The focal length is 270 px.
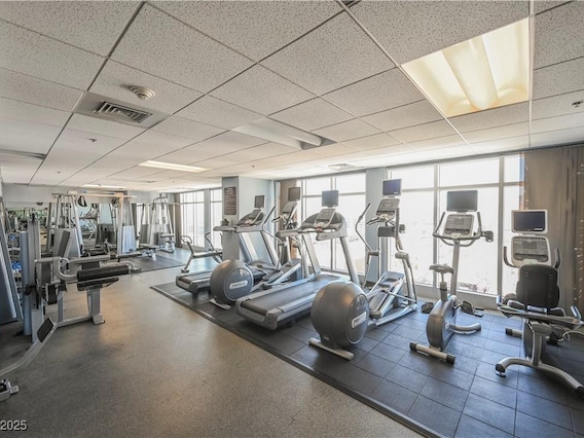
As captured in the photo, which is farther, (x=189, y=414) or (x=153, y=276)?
(x=153, y=276)

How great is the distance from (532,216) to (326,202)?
2.78m

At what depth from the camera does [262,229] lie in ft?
19.1

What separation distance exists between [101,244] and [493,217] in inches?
424

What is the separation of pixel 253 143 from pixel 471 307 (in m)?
3.99

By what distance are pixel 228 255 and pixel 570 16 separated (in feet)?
22.8

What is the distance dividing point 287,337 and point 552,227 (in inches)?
163

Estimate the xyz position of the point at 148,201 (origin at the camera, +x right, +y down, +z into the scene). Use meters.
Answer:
(-6.32, -0.79, 12.16)

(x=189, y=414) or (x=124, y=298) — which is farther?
(x=124, y=298)

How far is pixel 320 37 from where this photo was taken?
1517mm

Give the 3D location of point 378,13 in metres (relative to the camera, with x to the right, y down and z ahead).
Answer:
(0.43, -1.00, 1.32)

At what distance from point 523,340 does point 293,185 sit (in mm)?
5826

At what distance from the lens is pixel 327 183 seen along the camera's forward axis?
7.10 metres

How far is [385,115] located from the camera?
2726 mm

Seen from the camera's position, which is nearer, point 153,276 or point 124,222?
point 153,276

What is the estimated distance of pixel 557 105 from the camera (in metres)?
2.38

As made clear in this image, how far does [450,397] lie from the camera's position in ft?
7.51

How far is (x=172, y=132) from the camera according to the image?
330 centimetres

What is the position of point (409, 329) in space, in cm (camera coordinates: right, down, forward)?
(161, 150, 366)

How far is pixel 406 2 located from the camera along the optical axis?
1250 mm

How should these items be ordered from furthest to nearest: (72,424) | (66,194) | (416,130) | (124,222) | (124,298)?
(124,222), (66,194), (124,298), (416,130), (72,424)

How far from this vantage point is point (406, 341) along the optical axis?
3.30m

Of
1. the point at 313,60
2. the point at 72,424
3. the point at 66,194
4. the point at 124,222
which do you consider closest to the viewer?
the point at 313,60
